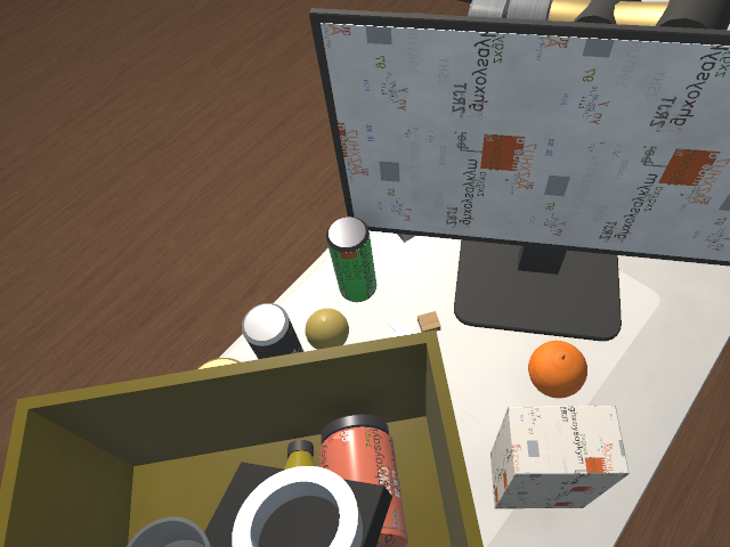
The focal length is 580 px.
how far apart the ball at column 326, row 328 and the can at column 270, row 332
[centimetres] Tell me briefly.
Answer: That's roughly 10.2 centimeters.
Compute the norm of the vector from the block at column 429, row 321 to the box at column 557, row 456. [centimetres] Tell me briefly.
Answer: Somewhere around 29.1 centimeters.
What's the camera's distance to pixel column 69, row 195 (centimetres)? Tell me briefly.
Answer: Around 216.8 centimeters.
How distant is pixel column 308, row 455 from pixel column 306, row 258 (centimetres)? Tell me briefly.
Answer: 129.4 centimeters
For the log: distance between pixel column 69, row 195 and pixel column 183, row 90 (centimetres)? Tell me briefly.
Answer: Just about 62.4 centimeters.
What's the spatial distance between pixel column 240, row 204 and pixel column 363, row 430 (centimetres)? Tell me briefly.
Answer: It comes to 159.8 centimeters.
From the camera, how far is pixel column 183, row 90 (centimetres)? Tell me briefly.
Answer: Close to 241.7 centimeters.
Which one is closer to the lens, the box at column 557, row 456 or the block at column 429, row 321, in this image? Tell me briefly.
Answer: I'd say the box.
